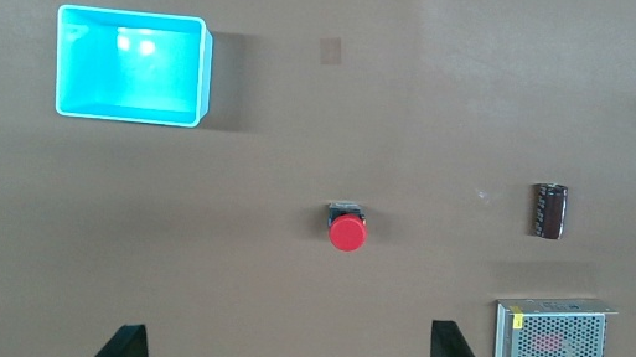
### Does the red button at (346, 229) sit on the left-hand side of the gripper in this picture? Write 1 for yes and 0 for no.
0

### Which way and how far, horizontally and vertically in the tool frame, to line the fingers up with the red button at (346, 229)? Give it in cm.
right 3.4, down 4.6

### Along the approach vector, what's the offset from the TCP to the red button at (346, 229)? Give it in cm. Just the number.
32.9

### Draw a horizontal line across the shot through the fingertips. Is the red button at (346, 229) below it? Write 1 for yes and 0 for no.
0

